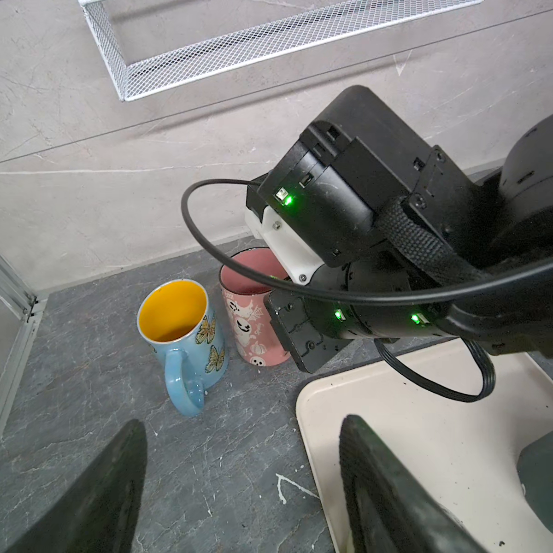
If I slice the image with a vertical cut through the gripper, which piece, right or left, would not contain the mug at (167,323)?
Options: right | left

right

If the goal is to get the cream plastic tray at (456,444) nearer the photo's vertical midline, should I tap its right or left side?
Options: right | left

right

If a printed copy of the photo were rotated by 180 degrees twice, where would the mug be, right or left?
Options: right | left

left

